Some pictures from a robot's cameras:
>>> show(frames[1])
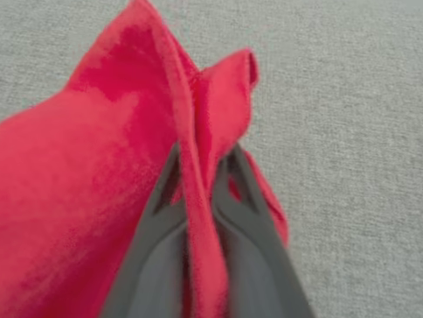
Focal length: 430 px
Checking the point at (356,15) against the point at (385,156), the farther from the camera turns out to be the point at (356,15).
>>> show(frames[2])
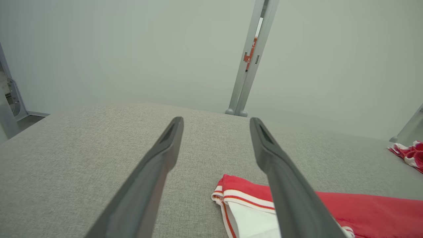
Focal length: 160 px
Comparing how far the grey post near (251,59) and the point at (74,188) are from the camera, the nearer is the point at (74,188).
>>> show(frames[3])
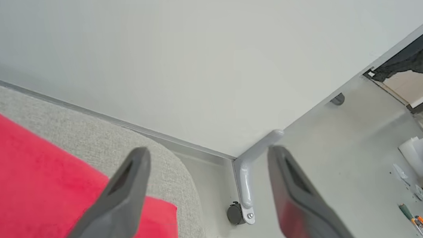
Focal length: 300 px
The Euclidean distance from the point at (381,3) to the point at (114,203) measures 62 cm.
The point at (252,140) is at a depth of 83 cm.
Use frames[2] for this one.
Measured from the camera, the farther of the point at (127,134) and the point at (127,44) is the point at (127,44).
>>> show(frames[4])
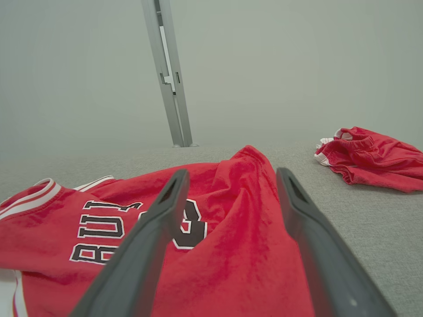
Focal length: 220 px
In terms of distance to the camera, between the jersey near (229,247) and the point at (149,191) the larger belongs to the point at (149,191).
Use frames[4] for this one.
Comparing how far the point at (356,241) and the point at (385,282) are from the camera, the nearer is the point at (385,282).
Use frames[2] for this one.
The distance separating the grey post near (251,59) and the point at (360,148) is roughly 46 cm.
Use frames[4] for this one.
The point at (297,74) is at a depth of 69 cm.
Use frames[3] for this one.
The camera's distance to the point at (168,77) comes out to 62 cm.
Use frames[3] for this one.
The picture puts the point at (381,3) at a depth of 55 cm.
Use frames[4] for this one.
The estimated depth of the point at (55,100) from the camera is 82 cm.
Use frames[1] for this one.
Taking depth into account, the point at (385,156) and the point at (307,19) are 10 cm apart.
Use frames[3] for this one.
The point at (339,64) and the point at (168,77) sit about 37 cm from each other.
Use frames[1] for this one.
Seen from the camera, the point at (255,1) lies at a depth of 27 cm.
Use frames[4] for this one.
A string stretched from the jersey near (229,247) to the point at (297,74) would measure 65 cm.
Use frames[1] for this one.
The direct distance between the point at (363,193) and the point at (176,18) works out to 14 cm.
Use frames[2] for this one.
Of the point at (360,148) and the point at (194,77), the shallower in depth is the point at (360,148).
